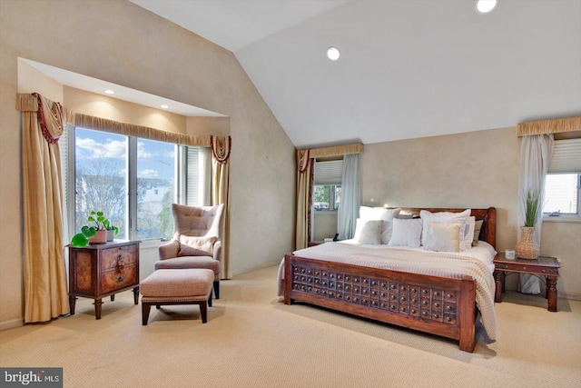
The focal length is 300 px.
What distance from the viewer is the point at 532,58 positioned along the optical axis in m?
3.31

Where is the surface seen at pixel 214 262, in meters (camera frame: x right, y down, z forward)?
(-0.92, 0.82, 3.64)

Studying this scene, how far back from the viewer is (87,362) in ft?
7.29

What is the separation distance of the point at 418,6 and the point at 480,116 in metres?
1.81

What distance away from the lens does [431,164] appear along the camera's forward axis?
4699 millimetres

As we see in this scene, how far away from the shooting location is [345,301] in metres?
3.14

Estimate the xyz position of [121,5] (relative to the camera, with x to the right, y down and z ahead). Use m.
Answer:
(-1.93, -2.14, 3.42)

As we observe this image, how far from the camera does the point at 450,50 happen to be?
11.5 feet

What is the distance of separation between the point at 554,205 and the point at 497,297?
1.47 m

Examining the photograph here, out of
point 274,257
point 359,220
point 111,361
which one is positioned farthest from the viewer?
point 274,257

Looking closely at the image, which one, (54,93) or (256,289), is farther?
(256,289)

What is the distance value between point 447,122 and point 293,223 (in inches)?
129

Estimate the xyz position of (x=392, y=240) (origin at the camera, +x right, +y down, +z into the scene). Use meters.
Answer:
(1.39, 0.63, 4.09)

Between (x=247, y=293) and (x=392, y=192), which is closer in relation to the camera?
(x=247, y=293)

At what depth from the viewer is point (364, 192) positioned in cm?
536

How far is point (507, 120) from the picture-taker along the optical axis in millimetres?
4027

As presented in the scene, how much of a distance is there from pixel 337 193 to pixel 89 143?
13.5 feet

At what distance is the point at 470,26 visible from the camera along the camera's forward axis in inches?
127

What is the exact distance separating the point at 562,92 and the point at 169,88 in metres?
4.80

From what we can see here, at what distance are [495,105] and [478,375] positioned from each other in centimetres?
332

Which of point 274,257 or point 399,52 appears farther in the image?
point 274,257

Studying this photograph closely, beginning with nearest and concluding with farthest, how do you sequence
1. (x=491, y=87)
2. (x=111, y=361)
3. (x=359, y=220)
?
1. (x=111, y=361)
2. (x=491, y=87)
3. (x=359, y=220)

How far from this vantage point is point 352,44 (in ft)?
12.8
